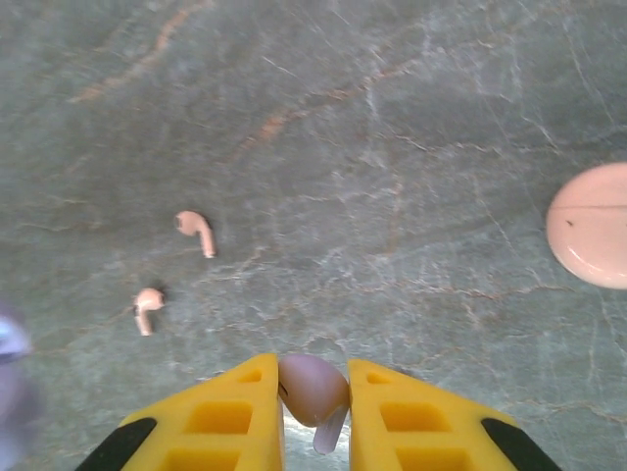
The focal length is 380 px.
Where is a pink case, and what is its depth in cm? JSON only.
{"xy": [593, 226], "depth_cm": 14.6}
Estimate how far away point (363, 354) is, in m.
0.201
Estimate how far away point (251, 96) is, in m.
0.234
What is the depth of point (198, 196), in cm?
24.7
